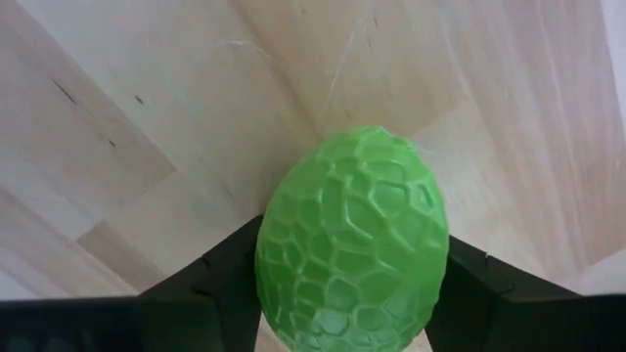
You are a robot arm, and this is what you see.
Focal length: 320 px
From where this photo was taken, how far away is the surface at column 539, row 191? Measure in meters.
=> Its depth is about 0.124 m.
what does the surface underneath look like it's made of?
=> it looks like it's made of wood.
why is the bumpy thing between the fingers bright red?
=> it isn't red, it's bright green.
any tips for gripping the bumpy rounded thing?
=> close the fingers gently on both sides of it, since its rounded shape could slip out.
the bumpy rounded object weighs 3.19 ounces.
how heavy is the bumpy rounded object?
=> it weighs 3.19 ounces.
